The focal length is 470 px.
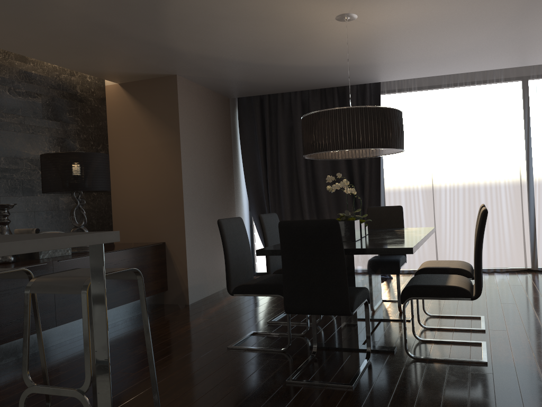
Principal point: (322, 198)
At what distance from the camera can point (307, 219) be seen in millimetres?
6245

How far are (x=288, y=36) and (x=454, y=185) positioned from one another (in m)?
3.13

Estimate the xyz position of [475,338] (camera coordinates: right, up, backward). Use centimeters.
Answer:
(111, -102, -340)

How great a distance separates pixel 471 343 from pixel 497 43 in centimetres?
292

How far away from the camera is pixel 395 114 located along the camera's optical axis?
3445 mm

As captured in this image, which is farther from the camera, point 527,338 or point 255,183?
point 255,183

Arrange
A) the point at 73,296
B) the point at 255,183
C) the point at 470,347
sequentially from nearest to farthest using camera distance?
the point at 470,347, the point at 73,296, the point at 255,183

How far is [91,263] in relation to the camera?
181 cm

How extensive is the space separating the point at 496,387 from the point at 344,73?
3834 millimetres

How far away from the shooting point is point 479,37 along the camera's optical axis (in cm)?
436

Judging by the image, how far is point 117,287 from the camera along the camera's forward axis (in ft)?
14.5

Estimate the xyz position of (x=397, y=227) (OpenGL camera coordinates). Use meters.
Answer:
(0.76, -0.28, -4.67)

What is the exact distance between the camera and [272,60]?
4715mm

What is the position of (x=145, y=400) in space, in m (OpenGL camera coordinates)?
(-0.99, -1.13, -2.61)

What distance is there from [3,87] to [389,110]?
3467mm

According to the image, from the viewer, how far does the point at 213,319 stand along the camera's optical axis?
4.35 metres

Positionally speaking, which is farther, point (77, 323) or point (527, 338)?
point (77, 323)

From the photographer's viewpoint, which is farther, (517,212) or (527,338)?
(517,212)

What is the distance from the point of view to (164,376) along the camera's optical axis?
117 inches

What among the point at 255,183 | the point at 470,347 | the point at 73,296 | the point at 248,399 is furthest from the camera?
the point at 255,183

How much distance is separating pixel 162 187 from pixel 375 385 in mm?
3431

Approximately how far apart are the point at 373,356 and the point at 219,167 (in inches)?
141

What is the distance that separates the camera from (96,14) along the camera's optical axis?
3.39 meters
